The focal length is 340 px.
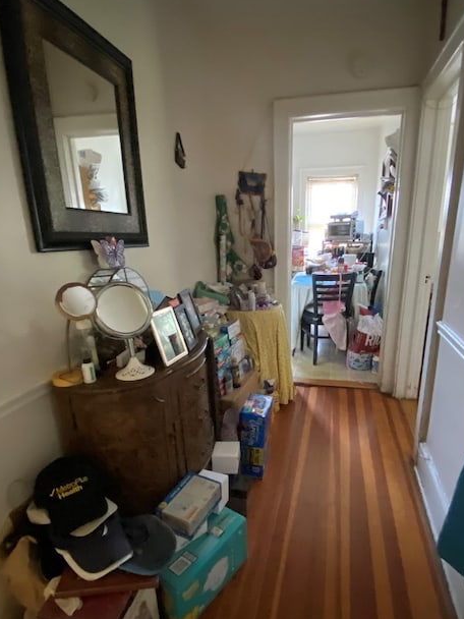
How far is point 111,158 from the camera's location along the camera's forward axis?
1.57m

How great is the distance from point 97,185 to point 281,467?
1.69 meters

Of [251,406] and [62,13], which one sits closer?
[62,13]

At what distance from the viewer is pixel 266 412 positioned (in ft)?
6.09

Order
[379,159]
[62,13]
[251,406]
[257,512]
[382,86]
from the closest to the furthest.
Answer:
1. [62,13]
2. [257,512]
3. [251,406]
4. [382,86]
5. [379,159]

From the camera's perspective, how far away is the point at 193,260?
7.76 ft

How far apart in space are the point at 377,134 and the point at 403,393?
13.1ft

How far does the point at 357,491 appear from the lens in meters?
1.65

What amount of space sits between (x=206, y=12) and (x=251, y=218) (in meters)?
1.23

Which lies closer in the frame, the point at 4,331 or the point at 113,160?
the point at 4,331

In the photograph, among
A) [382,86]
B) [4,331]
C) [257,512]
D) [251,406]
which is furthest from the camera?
[382,86]

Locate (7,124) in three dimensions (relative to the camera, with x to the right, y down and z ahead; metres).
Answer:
(-0.66, -0.54, 1.14)

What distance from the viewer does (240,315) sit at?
7.63ft

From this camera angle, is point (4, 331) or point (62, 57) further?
point (62, 57)

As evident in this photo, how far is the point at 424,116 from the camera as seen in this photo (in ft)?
7.20

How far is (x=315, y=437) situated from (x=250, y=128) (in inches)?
88.1

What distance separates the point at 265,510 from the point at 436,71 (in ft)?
8.32

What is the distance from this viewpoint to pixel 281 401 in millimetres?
2571

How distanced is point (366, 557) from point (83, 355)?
1.42 meters

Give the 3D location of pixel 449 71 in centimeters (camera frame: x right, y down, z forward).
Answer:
(116, -124, 182)

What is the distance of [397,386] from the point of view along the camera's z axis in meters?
2.56

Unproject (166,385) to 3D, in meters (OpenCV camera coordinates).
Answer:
(-0.23, 0.29, 1.25)

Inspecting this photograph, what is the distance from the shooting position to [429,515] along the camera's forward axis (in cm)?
143
